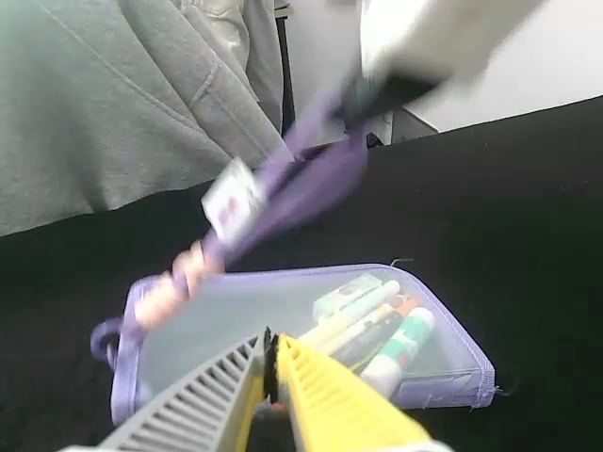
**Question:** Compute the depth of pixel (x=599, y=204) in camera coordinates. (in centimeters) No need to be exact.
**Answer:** 36 centimeters

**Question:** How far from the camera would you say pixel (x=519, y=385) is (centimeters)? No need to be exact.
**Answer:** 26 centimeters

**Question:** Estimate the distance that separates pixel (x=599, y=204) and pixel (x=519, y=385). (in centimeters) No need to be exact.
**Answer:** 20 centimeters

